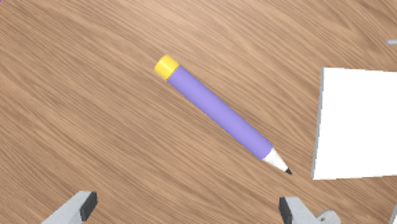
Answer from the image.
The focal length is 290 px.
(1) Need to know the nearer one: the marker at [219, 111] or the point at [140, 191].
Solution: the marker at [219, 111]
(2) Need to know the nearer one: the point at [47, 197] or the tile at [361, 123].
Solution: the tile at [361, 123]
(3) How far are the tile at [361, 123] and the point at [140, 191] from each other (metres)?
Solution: 0.188 metres
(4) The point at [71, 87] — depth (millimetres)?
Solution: 222 millimetres
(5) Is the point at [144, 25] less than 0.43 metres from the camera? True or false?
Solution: true
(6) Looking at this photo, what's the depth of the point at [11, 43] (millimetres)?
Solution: 217 millimetres
